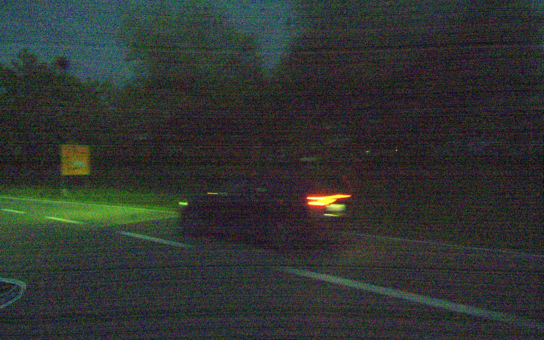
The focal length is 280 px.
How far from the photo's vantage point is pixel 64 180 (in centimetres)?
2885

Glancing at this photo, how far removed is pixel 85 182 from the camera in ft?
85.8

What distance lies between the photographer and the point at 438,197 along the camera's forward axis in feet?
33.0

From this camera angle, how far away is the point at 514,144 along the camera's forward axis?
10693mm

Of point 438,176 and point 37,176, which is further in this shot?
point 37,176

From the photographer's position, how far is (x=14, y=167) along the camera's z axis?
43.3 m

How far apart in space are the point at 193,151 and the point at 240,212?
13197 millimetres

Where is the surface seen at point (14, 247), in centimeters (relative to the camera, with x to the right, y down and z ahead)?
(-591, 159, 637)

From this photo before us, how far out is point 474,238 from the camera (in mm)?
7597

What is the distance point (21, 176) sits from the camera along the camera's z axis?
38178mm

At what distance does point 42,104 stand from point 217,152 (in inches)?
1091

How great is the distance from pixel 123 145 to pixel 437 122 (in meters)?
22.6

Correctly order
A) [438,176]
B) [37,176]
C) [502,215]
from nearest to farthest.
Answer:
[502,215] < [438,176] < [37,176]

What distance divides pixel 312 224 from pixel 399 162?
7716 mm

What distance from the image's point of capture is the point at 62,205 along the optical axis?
17.1 metres

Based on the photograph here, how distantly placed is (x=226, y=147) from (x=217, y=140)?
149 cm

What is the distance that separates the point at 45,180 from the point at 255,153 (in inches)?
1144

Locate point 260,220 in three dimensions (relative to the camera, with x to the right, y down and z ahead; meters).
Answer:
(-0.26, 0.95, 6.11)

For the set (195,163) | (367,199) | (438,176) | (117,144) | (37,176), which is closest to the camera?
(438,176)

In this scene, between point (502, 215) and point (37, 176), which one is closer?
point (502, 215)

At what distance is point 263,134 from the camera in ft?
51.0

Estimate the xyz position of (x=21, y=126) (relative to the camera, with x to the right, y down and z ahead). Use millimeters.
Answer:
(-32855, -6162, 36413)

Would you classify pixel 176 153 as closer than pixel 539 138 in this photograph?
No
